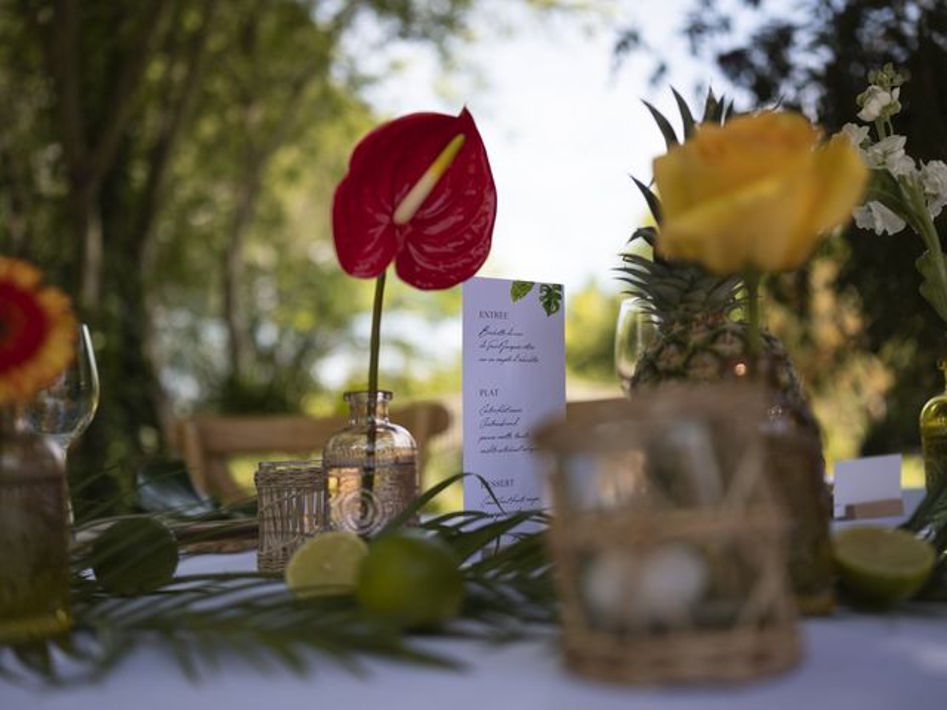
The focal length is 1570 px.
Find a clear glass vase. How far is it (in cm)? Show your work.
Pixel: (369, 466)
Edge pixels: (364, 534), (375, 392)
Apparent span = √((375 - 364)² + (534 - 392)²) = 142 px
True span ≈ 9.9 cm
Distance from the camera = focal length · true span / apparent span = 1570 · 9.9 / 142 = 109.5 cm
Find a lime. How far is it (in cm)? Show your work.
Pixel: (410, 580)
Edge pixels: (361, 570), (462, 590)
Apparent span = √((462 - 361)² + (590 - 570)²) = 103 px
True span ≈ 5.5 cm
Distance from the camera = focal length · true span / apparent span = 1570 · 5.5 / 103 = 83.8 cm
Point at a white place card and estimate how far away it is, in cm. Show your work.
Pixel: (511, 388)
Edge pixels: (499, 512), (517, 281)
Apparent span = √((517 - 499)² + (512 - 281)²) = 232 px
True span ≈ 17.9 cm
Distance from the camera = focal length · true span / apparent span = 1570 · 17.9 / 232 = 121.1 cm
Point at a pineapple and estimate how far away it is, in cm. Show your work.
Pixel: (700, 311)
Edge pixels: (647, 104), (801, 426)
Apparent span = √((801 - 647)² + (426 - 104)²) = 357 px
True span ≈ 23.2 cm
Distance from the camera = focal length · true span / apparent span = 1570 · 23.2 / 357 = 102.0 cm
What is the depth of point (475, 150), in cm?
105.5
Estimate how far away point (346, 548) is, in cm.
93.2
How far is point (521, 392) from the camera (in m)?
1.22
